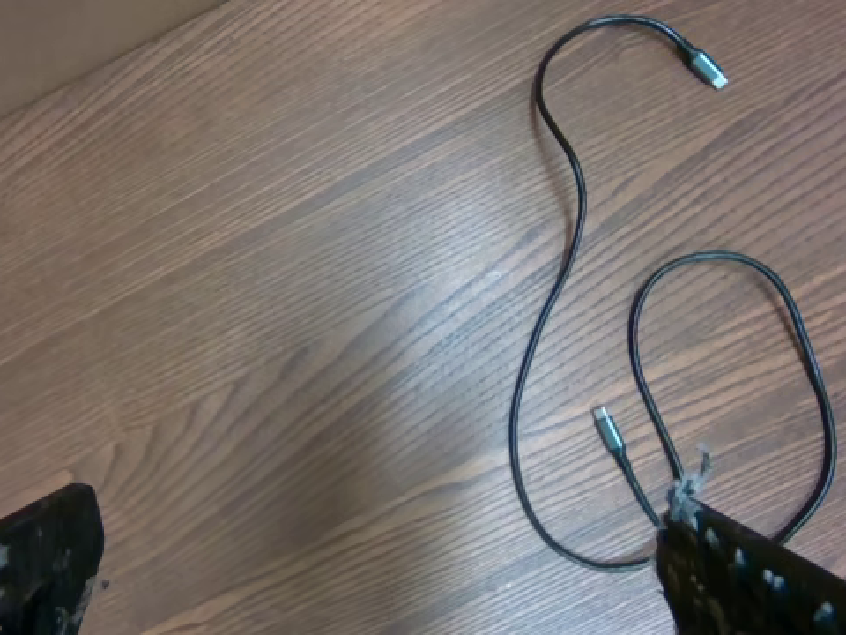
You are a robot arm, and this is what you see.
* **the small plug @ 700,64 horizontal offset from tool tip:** 21.8 cm right
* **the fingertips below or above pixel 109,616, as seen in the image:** above
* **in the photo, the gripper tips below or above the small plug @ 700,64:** below
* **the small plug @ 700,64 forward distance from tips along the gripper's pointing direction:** 36.2 cm
